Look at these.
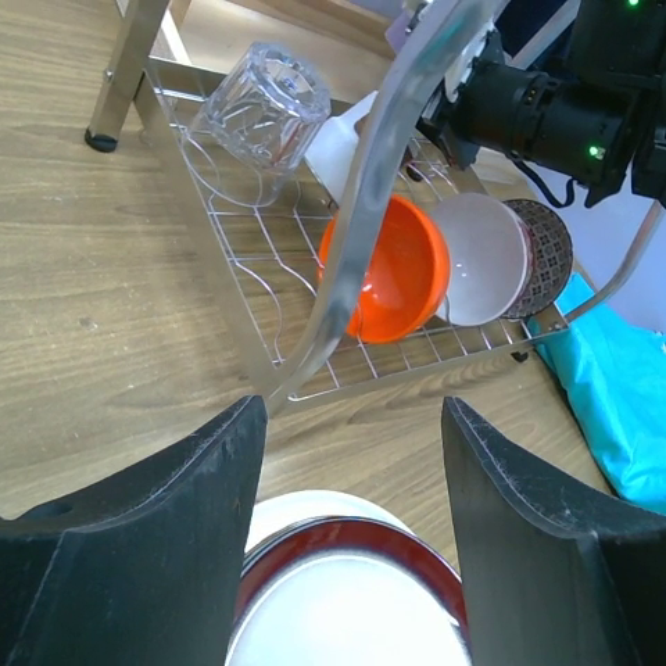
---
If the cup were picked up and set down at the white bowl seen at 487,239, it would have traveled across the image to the right.
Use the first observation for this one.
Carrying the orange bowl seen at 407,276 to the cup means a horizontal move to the left in the frame.
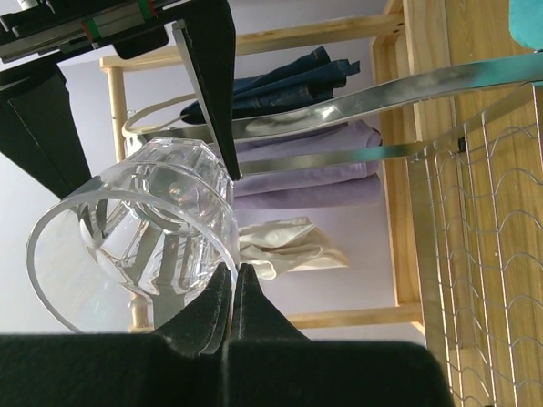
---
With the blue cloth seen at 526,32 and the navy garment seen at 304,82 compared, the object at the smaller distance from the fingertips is the blue cloth.
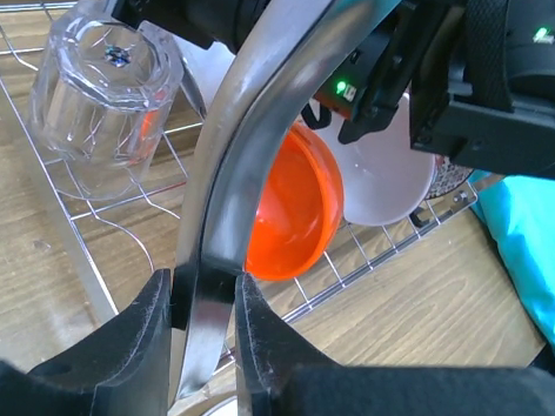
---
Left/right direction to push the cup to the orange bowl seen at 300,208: right.
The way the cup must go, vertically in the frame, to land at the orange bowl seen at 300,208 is down.
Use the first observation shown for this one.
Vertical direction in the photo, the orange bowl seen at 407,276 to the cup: up.
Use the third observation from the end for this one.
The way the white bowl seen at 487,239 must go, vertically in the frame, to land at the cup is up.
